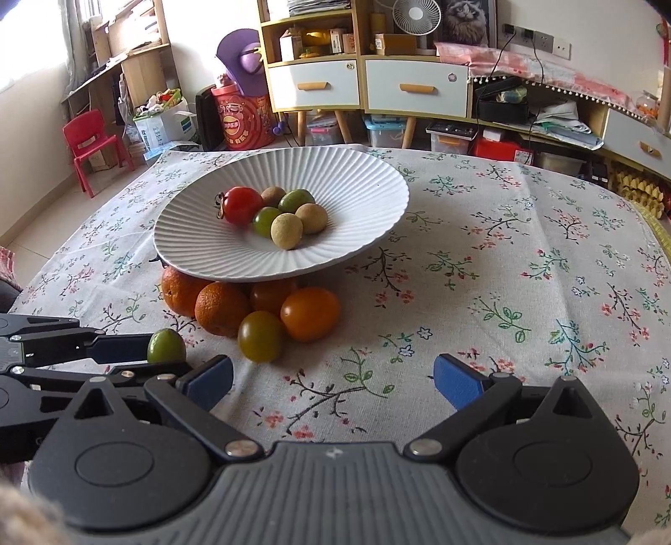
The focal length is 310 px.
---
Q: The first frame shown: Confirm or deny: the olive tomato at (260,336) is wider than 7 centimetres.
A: No.
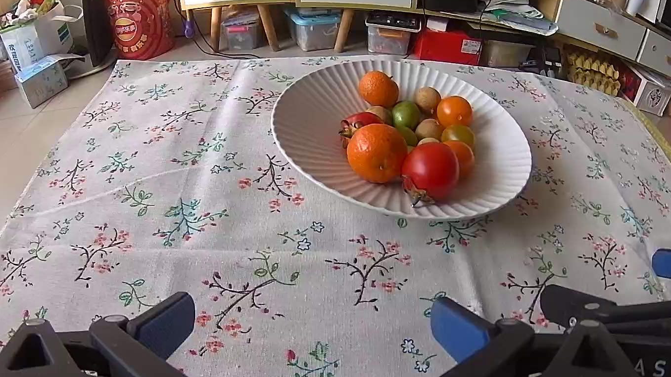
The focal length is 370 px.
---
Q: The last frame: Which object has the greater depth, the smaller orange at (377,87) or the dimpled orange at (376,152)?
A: The smaller orange.
